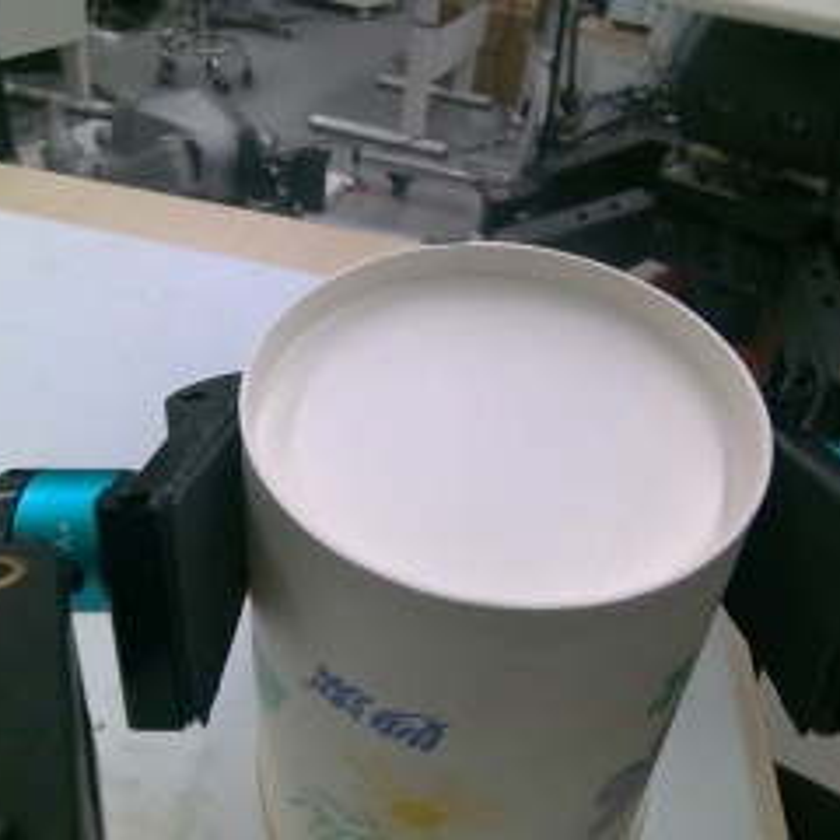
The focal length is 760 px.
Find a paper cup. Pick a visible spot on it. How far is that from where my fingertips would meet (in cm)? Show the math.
Where the fingertips would meet: at (470, 469), depth: about 11.4 cm
Paper cup: at (505, 432), depth: about 8.7 cm
Forward = object depth - fingertip depth = 8.7 - 11.4 = -2.7 cm
Right of the fingertips: about 0.2 cm
Down from the fingertips: about -0.6 cm
Straight-line distance = sqrt(forward^2 + right^2 + down^2) = sqrt((-2.7)^2 + 0.2^2 + (-0.6)^2) = 2.8 cm
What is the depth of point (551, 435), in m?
0.09
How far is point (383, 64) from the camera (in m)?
3.51
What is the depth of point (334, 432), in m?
0.09
